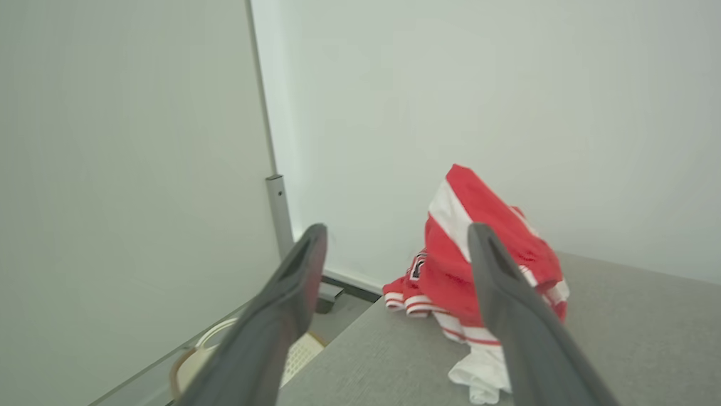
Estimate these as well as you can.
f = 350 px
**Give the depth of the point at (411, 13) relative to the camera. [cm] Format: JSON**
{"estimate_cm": 70.7}

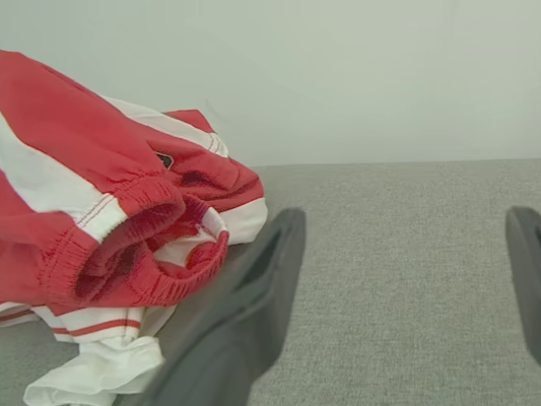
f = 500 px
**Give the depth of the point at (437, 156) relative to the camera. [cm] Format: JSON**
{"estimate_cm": 62.2}

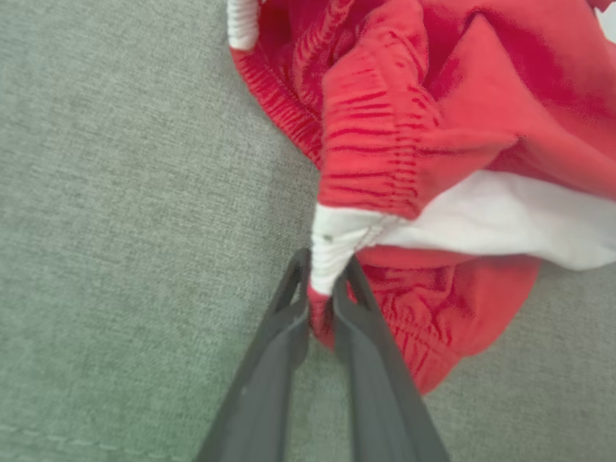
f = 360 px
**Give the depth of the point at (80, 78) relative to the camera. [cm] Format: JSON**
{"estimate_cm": 11.9}

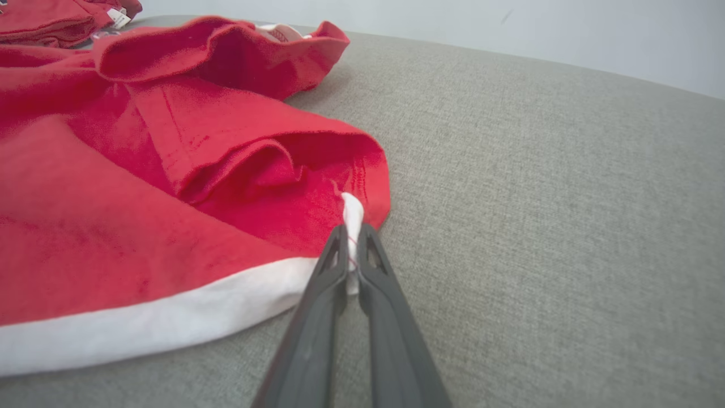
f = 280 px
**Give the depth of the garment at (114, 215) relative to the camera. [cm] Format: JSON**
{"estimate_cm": 10.1}

